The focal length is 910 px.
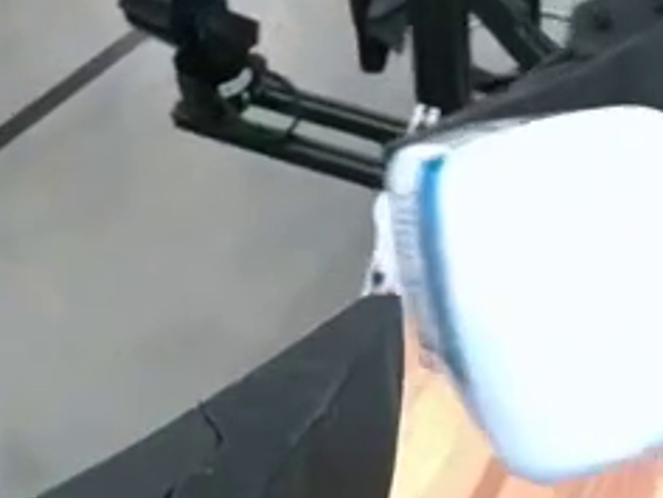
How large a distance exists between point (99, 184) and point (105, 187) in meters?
0.02

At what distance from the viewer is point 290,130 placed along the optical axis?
0.84m

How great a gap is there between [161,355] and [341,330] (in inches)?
71.86

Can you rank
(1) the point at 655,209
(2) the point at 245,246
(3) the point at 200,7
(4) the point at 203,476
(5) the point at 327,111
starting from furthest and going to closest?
(2) the point at 245,246
(5) the point at 327,111
(3) the point at 200,7
(1) the point at 655,209
(4) the point at 203,476

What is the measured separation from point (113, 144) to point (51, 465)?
89.1 cm

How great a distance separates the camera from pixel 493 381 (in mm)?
122

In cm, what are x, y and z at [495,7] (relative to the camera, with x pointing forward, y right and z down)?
(60.8, 11.2, -16.6)

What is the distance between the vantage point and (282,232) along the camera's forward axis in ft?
6.79

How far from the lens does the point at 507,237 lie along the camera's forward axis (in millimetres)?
120

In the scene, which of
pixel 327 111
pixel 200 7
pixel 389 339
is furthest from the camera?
pixel 327 111

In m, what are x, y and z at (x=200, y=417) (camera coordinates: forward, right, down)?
(0.077, -0.010, 0.013)

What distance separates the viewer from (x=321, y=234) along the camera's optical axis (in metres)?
2.04

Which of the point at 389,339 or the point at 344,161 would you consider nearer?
the point at 389,339

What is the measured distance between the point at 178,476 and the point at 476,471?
21.67 inches

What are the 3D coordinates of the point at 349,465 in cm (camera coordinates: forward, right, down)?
(8.5, 0.2, 1.9)

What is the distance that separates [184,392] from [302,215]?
48.8cm

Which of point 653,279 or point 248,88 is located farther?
point 248,88

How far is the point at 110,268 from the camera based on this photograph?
2.06 m

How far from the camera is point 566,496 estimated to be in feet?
1.87

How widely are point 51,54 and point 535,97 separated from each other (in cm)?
264.9

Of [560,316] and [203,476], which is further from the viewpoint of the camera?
[560,316]

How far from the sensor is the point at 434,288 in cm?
12.6

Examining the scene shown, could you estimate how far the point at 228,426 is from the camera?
75 millimetres
